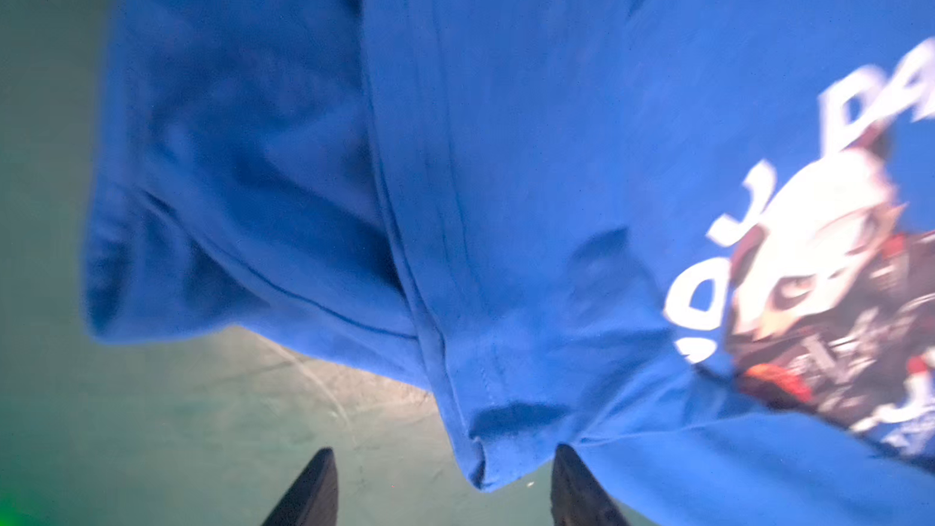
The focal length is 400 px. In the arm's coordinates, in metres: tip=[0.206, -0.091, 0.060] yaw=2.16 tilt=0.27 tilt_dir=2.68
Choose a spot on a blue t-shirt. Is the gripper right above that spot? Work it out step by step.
Blue t-shirt: pixel (569, 132)
Going straight down, the gripper lands at: (415, 332)
Error right in the picture ≈ 0.051 m
Error up in the picture ≈ 0.057 m
Picture right, in the arm's axes = (cos(yaw), sin(yaw)) = (cos(2.16), sin(2.16)) = (-0.556, 0.831)
Picture up, in the arm's axes = (-sin(yaw), cos(yaw)) = (-0.831, -0.556)
Move = error right × picture right + error up × picture up = 0.051 × (-0.556, 0.831) + 0.057 × (-0.831, -0.556) = (-0.076, 0.011) m
New position = tip + move = (0.206, -0.091) + (-0.076, 0.011) = (0.130, -0.080) m
Distance to move = √((-0.076)² + 0.011²) = 0.077 m
Lined up (within 0.02 m)? 0.077 ≥ 0.02, so no
